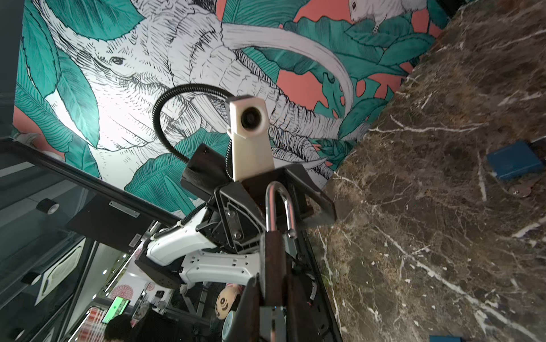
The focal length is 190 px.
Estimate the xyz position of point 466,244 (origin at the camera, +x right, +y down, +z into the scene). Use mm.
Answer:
(280, 89, 272)

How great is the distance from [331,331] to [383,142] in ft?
1.436

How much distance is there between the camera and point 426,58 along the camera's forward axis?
1.713ft

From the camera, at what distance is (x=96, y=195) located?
744 millimetres

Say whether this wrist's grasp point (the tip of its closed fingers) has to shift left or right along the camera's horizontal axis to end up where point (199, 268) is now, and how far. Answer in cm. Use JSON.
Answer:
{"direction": "left", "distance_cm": 15.5}

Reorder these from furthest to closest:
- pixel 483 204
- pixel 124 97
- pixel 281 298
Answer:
pixel 124 97
pixel 483 204
pixel 281 298

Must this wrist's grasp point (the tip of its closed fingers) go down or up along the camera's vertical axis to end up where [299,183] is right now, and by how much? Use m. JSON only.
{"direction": "up", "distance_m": 0.045}

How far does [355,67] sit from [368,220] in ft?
1.428

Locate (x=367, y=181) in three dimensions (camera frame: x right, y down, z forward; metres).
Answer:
(0.251, 0.009, 0.498)

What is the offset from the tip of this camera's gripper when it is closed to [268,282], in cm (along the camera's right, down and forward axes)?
(0.0, -1.0, -1.5)

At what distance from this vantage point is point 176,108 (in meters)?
0.595

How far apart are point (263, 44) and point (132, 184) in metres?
0.625

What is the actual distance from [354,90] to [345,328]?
0.596 meters

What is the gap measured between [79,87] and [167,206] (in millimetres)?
423

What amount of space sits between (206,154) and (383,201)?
15.12 inches

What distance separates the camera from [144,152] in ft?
2.110

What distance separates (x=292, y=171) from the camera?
19.7 cm

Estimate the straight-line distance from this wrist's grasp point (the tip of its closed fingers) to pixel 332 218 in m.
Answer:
0.081

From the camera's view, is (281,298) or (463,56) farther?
(463,56)

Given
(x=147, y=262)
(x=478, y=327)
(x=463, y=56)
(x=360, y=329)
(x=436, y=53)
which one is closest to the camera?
(x=478, y=327)

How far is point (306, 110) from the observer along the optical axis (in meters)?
0.625

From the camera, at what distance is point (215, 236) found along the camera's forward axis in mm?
314

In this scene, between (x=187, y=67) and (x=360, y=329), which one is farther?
(x=187, y=67)

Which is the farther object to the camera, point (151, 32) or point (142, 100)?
point (142, 100)

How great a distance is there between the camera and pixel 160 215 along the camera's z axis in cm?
72.9

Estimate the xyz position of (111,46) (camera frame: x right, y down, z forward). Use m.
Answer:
(-0.433, -0.333, 0.520)

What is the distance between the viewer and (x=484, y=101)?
34.3cm
